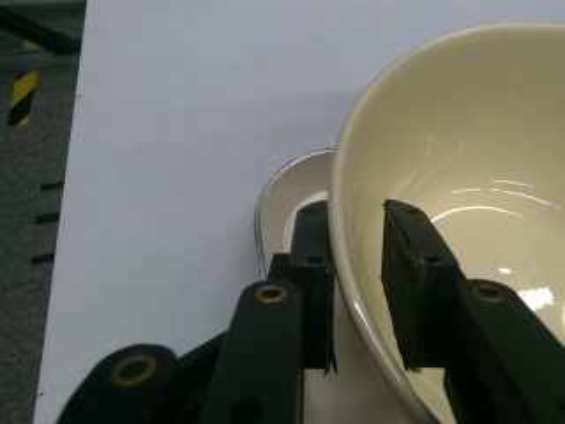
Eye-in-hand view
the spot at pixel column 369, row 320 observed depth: 2.3 in
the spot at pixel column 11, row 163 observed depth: 38.4 in
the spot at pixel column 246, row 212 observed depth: 6.0 in
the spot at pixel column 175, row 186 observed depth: 6.3 in
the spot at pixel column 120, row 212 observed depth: 6.1 in
